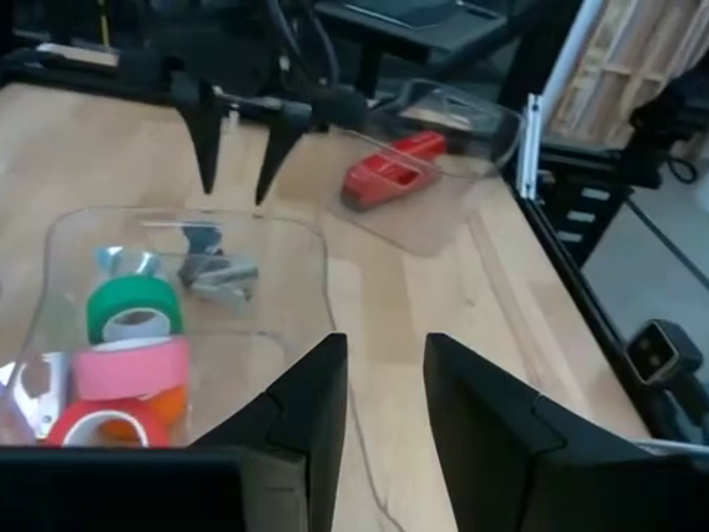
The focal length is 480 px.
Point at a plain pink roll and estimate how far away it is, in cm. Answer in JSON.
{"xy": [136, 367], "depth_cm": 25.8}
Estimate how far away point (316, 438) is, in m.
0.062
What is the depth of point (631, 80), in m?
3.372
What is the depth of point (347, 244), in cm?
51.5
